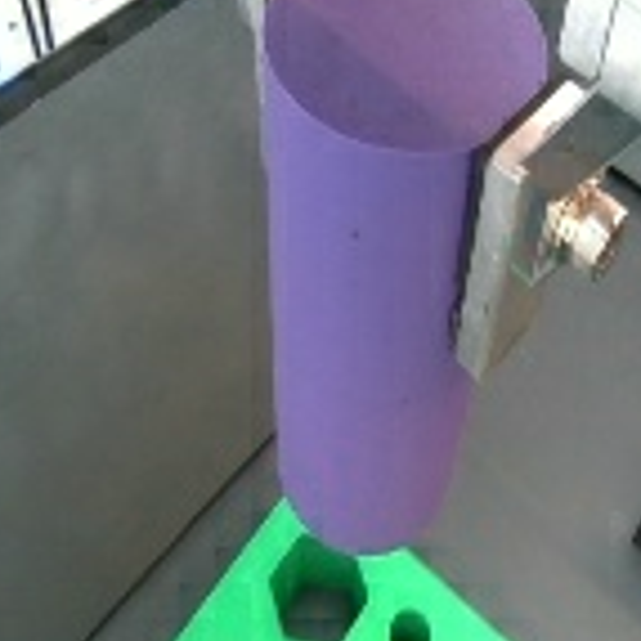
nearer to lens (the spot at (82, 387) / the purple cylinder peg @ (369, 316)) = the purple cylinder peg @ (369, 316)
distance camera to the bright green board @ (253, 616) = 36 centimeters
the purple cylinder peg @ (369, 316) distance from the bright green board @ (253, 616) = 26 centimeters
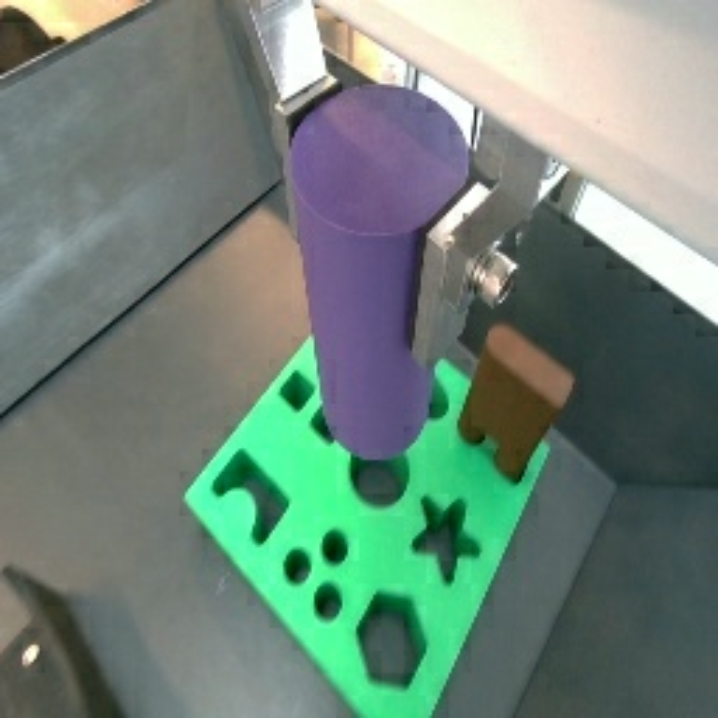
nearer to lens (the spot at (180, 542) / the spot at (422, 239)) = the spot at (422, 239)
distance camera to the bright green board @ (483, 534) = 36 centimeters
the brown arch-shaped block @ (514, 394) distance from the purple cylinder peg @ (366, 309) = 23 centimeters
